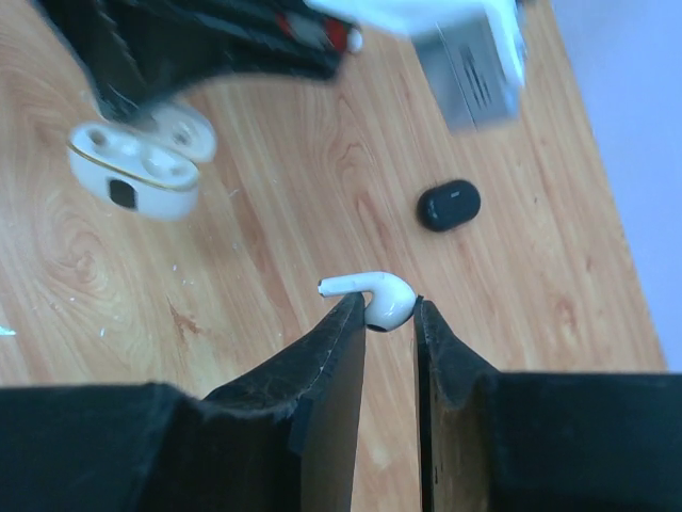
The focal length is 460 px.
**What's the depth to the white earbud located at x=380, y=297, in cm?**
Around 13.9 cm.

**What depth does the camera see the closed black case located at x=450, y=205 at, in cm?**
Around 39.4 cm.

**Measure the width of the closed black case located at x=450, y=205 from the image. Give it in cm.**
Around 3.9 cm.

